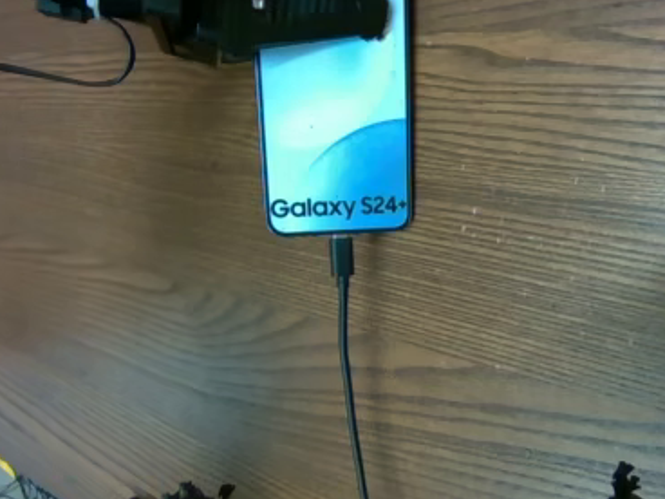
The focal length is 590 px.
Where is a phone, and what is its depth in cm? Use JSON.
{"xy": [335, 91], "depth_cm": 29.3}
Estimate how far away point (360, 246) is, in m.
0.341
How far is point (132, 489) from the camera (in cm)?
51.9
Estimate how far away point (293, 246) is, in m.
0.369
